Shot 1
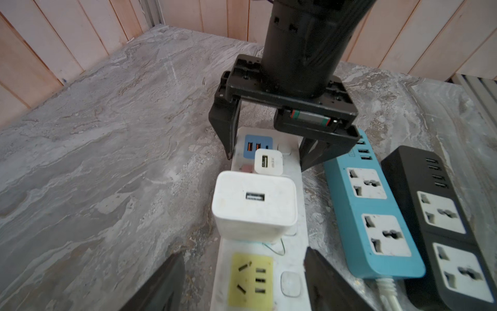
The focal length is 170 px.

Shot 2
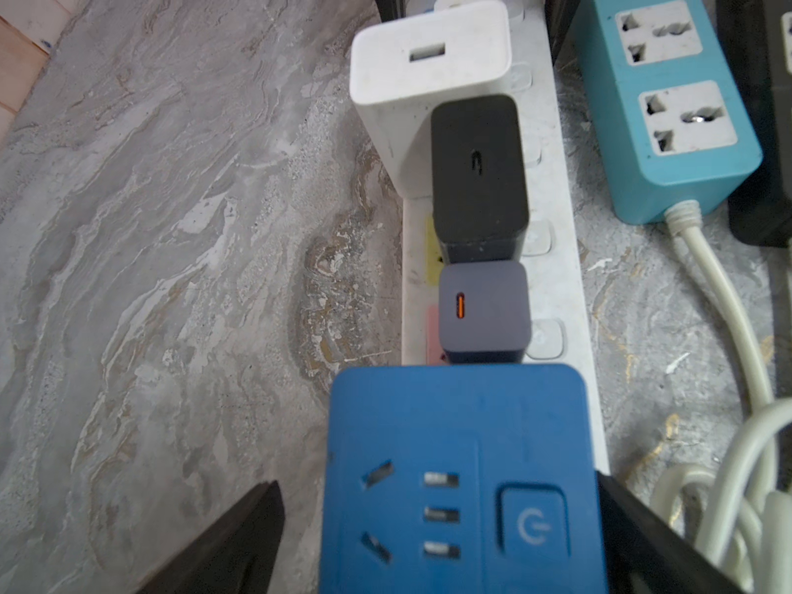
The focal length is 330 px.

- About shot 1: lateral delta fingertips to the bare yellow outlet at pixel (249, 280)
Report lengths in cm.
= right: 0.5
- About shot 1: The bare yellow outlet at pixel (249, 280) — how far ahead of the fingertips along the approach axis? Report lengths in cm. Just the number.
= 1.9
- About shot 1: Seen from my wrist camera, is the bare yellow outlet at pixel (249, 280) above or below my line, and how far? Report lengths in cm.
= down: 5.3
